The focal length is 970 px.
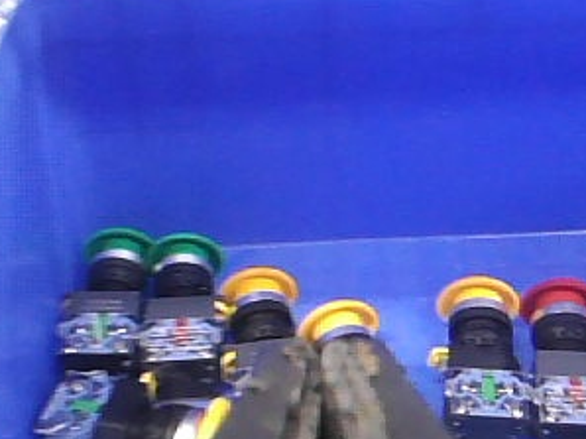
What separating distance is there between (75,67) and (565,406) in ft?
0.836

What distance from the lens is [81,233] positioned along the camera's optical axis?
46.6 cm

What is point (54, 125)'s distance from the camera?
1.435ft

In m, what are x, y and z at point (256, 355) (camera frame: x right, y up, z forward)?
(-0.015, -0.058, 0.416)

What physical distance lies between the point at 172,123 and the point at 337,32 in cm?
8.9

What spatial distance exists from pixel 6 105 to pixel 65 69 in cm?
5.4

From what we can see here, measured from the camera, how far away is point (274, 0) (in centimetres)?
41.7

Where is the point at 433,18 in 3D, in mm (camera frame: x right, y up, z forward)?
(62, 88, 423)

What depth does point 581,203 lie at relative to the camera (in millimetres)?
493

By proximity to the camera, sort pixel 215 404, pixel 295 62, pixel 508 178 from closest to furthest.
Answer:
pixel 215 404
pixel 295 62
pixel 508 178

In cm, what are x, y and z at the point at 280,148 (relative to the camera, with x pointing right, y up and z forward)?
(-0.6, 3.4, 46.5)

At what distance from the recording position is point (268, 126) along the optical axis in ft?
1.501

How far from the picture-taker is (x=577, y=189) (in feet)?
1.600

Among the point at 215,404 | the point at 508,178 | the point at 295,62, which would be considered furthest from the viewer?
the point at 508,178

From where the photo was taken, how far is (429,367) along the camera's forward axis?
445 mm

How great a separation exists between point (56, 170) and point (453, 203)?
0.195 metres

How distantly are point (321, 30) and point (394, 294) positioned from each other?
137mm

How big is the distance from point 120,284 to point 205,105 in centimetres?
9.1

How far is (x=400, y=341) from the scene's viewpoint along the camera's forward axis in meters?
0.457

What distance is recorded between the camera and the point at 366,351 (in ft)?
0.374

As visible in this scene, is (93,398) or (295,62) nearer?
(93,398)

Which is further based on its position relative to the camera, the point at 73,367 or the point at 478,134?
the point at 478,134
